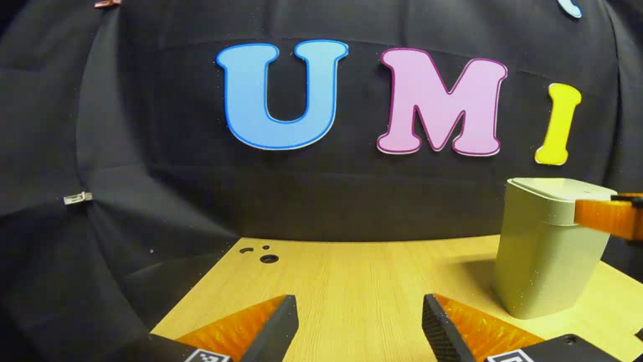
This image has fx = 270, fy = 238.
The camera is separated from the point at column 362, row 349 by 36 centimeters.
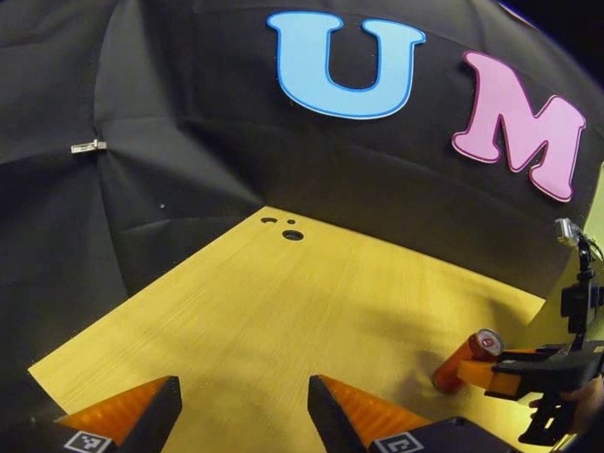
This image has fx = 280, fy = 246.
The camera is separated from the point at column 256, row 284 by 48 centimeters.
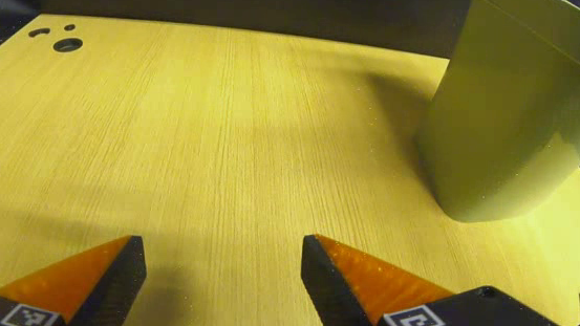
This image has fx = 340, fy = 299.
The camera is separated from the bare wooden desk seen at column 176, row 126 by 39 centimeters.
